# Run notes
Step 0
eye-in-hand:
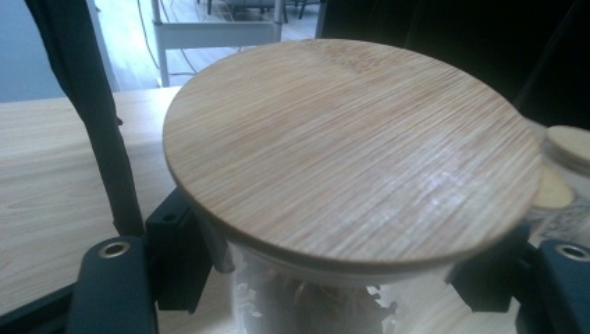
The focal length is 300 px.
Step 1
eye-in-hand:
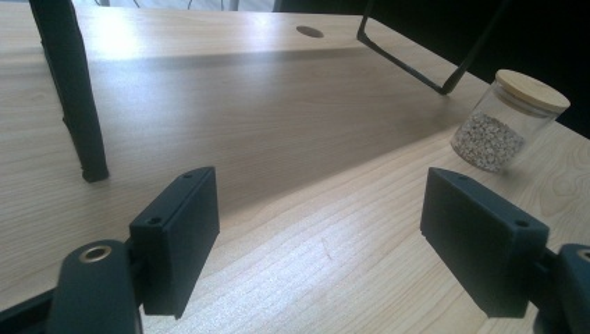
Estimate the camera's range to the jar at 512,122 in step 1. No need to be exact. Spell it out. two hundred eighty-three millimetres
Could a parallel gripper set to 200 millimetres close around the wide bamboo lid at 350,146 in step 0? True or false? true
